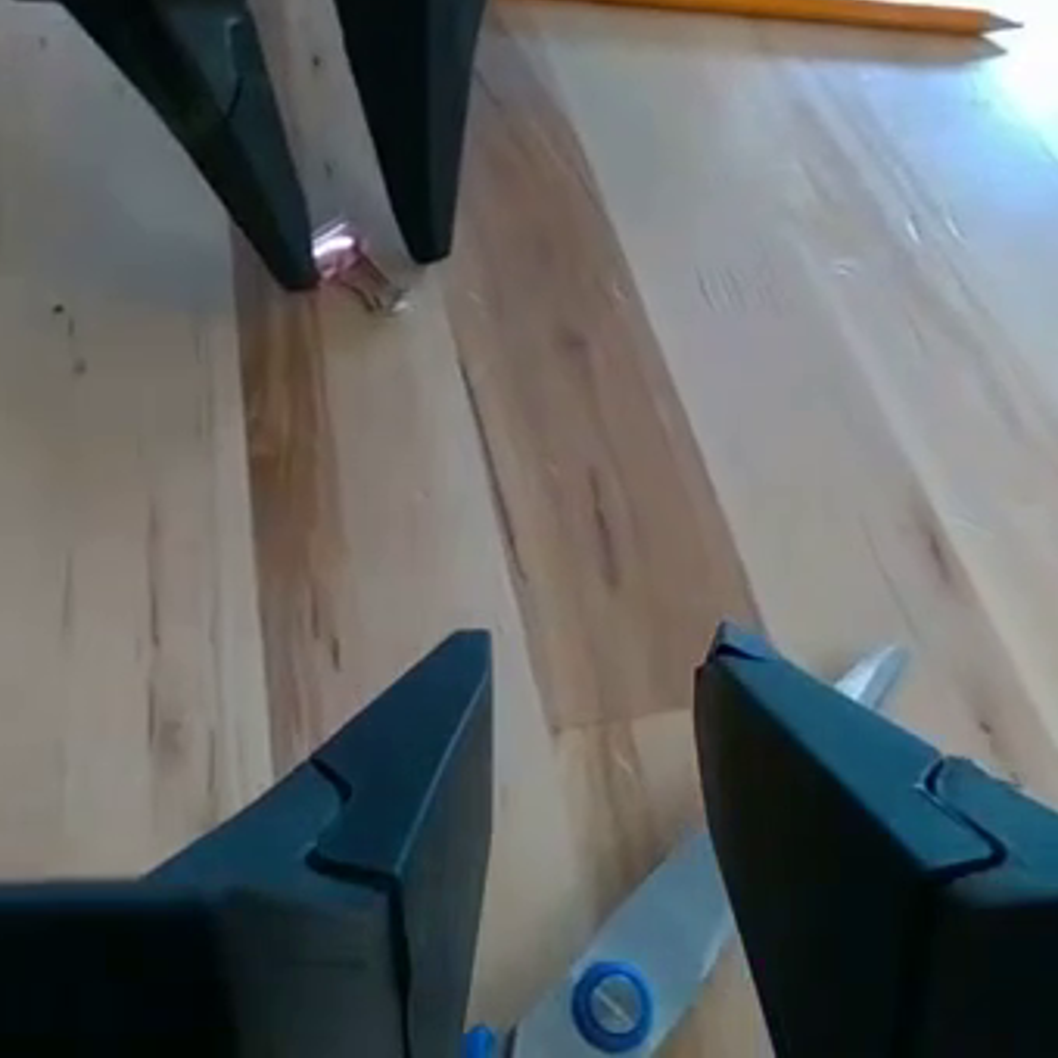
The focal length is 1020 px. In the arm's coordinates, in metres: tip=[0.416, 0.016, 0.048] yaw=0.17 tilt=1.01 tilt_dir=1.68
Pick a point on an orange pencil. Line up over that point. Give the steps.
Orange pencil: pixel (835, 4)
Going straight down, the gripper lands at: (546, 850)
Error right in the picture ≈ 0.091 m
Error up in the picture ≈ 0.257 m
Picture right, in the arm's axes = (cos(yaw), sin(yaw)) = (cos(0.17), sin(0.17)) = (0.986, 0.169)
Picture up, in the arm's axes = (-sin(yaw), cos(yaw)) = (-0.169, 0.986)
Move = error right × picture right + error up × picture up = 0.091 × (0.986, 0.169) + 0.257 × (-0.169, 0.986) = (0.046, 0.269) m
New position = tip + move = (0.416, 0.016) + (0.046, 0.269) = (0.462, 0.285) m
Distance to move = √(0.046² + 0.269²) = 0.273 m
Lined up before moving (within 0.02 m)? 0.273 ≥ 0.02, so no
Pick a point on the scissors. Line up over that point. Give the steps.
Scissors: pixel (620, 997)
Going straight down, the gripper lands at: (546, 850)
Error right in the picture ≈ 0.009 m
Error up in the picture ≈ -0.022 m
Picture right, in the arm's axes = (cos(yaw), sin(yaw)) = (cos(0.17), sin(0.17)) = (0.986, 0.169)
Picture up, in the arm's axes = (-sin(yaw), cos(yaw)) = (-0.169, 0.986)
Move = error right × picture right + error up × picture up = 0.009 × (0.986, 0.169) + (-0.022) × (-0.169, 0.986) = (0.013, -0.020) m
New position = tip + move = (0.416, 0.016) + (0.013, -0.020) = (0.429, -0.004) m
Distance to move = √(0.013² + (-0.020)²) = 0.024 m
Lined up before moving (within 0.02 m)? 0.024 ≥ 0.02, so no
